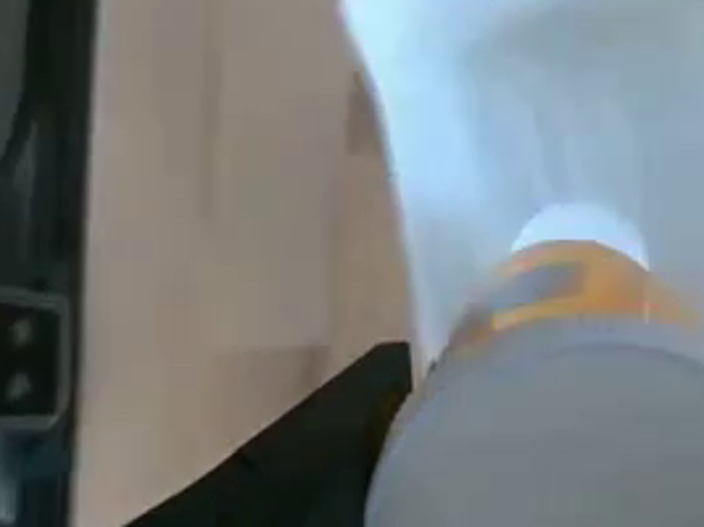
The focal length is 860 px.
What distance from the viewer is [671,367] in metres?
0.067

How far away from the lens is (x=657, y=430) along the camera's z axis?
0.224 feet

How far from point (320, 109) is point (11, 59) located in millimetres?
127

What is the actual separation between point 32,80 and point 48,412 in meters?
0.131

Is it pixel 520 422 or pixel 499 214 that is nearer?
pixel 520 422

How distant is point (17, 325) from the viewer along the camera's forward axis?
1.007 feet

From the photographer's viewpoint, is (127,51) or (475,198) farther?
(127,51)

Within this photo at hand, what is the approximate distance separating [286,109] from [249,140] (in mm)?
18

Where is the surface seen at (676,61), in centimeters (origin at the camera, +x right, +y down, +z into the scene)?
(11.7, -7.3, 29.1)

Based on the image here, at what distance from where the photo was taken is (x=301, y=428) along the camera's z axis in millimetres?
83

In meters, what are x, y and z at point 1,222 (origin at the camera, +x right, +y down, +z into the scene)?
(-0.125, -0.015, 0.335)

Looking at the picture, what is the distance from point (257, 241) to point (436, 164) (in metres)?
0.072

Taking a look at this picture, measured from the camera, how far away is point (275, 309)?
0.319m

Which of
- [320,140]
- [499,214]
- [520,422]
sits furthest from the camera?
[320,140]

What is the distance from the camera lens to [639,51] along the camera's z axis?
0.968ft

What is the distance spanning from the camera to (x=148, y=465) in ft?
1.053

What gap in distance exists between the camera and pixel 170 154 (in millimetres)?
341

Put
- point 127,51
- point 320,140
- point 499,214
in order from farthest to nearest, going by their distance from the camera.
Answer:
point 127,51 > point 320,140 > point 499,214

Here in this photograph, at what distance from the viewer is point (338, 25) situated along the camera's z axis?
1.090 feet

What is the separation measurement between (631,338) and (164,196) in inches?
11.30

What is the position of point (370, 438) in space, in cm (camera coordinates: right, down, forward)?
(0.2, 1.7, 8.3)
